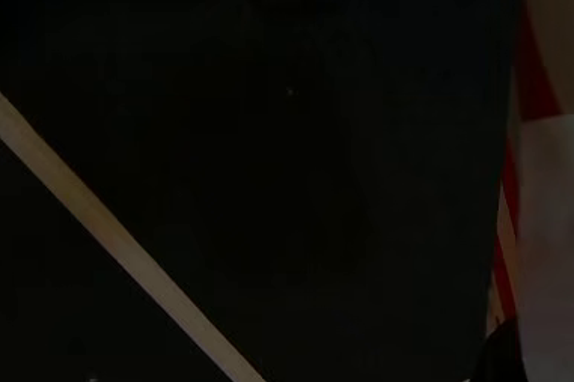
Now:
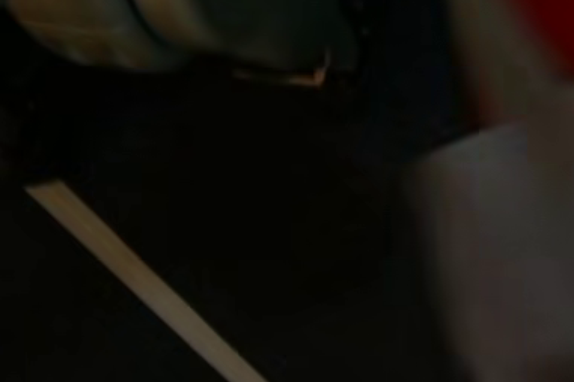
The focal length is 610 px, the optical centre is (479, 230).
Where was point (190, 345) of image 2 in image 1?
[123, 266]
